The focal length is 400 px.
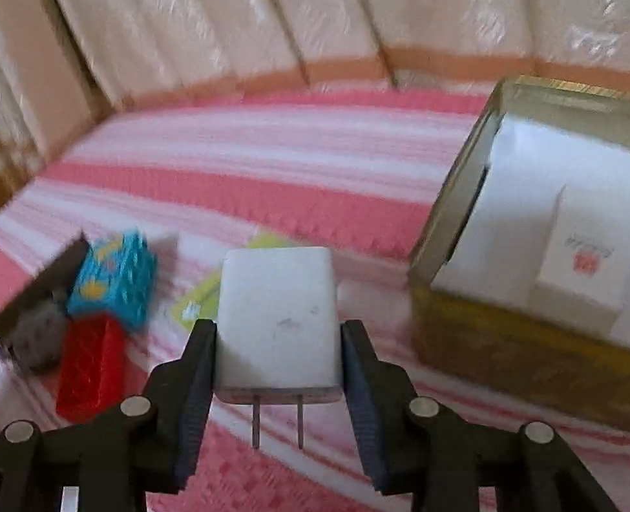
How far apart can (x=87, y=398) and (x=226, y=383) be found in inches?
4.49

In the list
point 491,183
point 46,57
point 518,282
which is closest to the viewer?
point 518,282

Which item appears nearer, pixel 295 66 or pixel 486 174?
pixel 486 174

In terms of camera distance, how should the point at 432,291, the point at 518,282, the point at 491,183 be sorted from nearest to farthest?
the point at 432,291 < the point at 518,282 < the point at 491,183

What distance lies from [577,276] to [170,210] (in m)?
0.290

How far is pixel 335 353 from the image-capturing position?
10.9 cm

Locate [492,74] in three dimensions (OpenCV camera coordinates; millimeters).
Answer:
(169, -164, 316)

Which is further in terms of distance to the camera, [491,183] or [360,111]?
[360,111]

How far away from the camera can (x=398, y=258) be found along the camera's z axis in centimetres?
21.7

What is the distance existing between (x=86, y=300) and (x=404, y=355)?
0.582 feet

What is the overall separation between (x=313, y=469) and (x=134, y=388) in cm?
10.7

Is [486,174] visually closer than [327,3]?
Yes

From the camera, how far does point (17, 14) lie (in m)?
0.383

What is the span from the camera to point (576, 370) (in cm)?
11.2

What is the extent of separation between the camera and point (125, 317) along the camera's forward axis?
21.0cm

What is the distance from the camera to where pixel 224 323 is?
11.3cm

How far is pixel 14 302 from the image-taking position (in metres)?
0.202

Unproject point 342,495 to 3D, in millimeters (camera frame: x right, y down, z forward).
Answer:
(13, 93, 134)

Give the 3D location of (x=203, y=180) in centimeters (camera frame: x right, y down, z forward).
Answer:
(-9.7, -6.5, 33.4)

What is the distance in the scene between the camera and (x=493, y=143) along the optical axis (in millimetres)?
245

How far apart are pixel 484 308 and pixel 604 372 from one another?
51 mm

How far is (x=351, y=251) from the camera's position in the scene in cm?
23.0

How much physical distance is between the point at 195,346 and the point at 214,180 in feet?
0.819
